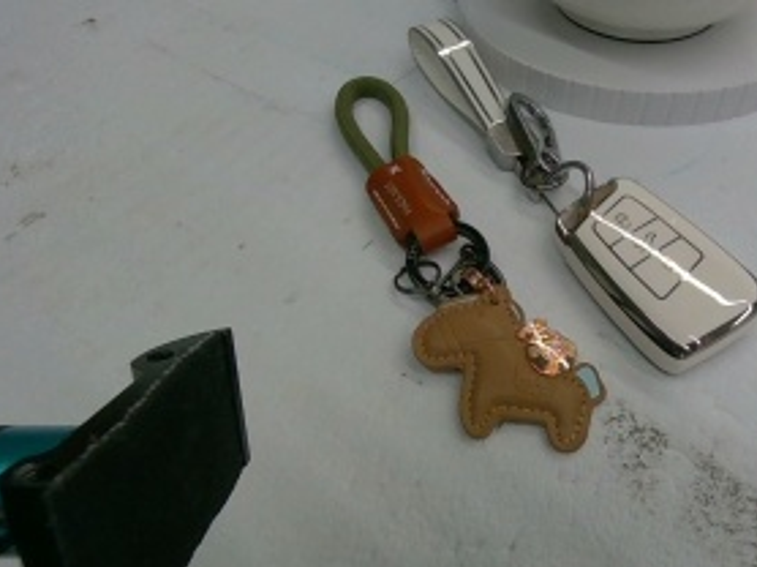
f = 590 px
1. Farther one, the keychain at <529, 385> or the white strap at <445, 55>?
I think the white strap.
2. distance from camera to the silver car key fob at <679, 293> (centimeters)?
That's 16.9 cm.
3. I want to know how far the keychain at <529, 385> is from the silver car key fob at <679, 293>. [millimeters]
It's about 51 mm.
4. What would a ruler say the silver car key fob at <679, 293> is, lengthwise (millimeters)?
close to 60 mm
